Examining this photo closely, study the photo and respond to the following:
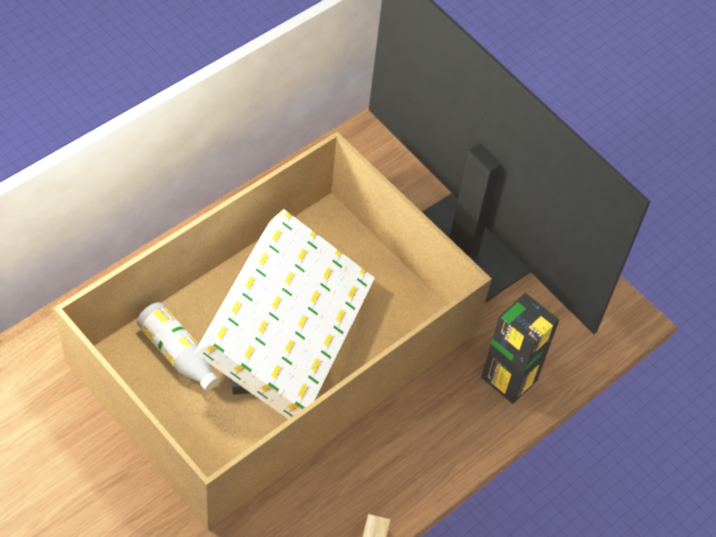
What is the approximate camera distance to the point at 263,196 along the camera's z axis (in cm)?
248.6

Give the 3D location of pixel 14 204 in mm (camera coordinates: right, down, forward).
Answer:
(-575, -107, 2370)

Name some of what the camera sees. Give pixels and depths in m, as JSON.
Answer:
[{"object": "monitor", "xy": [503, 163], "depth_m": 2.366}, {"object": "box", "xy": [519, 347], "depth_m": 2.306}]

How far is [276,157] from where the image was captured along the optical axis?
9.392ft

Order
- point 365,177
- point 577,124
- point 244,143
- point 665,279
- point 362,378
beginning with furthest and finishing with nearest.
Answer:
point 577,124
point 665,279
point 244,143
point 365,177
point 362,378

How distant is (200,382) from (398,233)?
0.450 metres

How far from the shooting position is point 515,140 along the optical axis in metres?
2.301

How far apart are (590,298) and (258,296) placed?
1.816 ft

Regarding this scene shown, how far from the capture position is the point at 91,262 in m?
2.661

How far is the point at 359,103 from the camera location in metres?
2.946

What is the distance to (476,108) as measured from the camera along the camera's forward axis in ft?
7.701

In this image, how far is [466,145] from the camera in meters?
2.432

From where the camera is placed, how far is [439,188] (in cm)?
268.6

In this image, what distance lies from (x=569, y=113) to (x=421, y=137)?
57.42 inches

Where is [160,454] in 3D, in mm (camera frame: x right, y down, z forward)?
(-313, 295, 2245)

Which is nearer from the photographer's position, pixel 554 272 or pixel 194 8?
pixel 554 272

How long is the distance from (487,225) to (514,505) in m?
0.962

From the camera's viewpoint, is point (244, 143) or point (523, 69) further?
point (523, 69)
